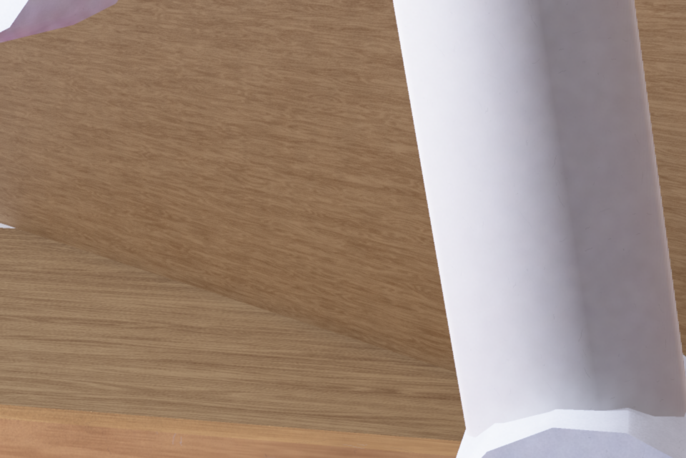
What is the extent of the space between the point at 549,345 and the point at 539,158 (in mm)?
62

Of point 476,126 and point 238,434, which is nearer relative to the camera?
point 476,126

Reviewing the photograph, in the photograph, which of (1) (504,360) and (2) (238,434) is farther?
(2) (238,434)

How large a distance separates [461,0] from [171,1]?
3.906 meters

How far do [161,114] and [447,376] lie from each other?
4.505 feet

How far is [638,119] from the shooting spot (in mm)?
463

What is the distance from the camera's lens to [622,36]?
1.497ft

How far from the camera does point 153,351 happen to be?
3807mm

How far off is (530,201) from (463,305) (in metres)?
0.048

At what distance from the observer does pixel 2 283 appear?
4.481 m

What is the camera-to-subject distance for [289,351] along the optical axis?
12.470 ft

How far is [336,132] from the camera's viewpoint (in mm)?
3806

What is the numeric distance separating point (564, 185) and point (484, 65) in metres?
0.046

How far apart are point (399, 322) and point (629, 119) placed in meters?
3.299

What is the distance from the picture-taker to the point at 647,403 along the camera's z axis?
47.1 cm

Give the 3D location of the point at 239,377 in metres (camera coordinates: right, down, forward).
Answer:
(-0.263, 0.377, 3.599)

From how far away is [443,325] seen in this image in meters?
3.626

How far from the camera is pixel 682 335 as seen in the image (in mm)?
3078

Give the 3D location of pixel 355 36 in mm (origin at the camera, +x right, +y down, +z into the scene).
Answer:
(33, -502, 3689)

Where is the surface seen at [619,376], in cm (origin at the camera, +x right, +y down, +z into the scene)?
(9.1, 4.8, 46.6)

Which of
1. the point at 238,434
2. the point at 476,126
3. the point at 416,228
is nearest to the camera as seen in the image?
the point at 476,126

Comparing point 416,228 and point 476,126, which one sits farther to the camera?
point 416,228

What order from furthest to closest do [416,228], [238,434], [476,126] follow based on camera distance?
[416,228]
[238,434]
[476,126]
